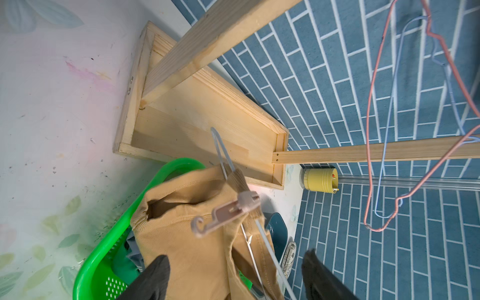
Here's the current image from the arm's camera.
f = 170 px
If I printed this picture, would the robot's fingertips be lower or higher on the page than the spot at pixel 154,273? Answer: The robot's fingertips are higher in the picture.
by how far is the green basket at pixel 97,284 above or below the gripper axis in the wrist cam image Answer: Target offset 7.6 inches down.
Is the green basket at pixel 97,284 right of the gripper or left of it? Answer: Left, that's it.
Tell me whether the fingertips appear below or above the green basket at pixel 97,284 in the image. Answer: In the image, the fingertips are above the green basket at pixel 97,284.
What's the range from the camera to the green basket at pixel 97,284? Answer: The depth is 10.3 inches.
